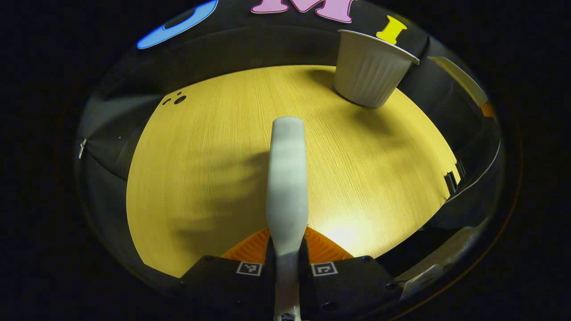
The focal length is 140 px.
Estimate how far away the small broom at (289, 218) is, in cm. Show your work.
Real span ≈ 3.3 cm
Edge pixels: (266, 218), (308, 218)
Span in pixels = 308 − 266 = 42 px
Distance from the camera = focal length × real span / span in pixels = 140 × 3.3 / 42 = 11.0 cm
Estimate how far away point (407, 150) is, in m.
0.262
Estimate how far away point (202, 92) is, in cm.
39.6
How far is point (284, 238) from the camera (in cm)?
10.1
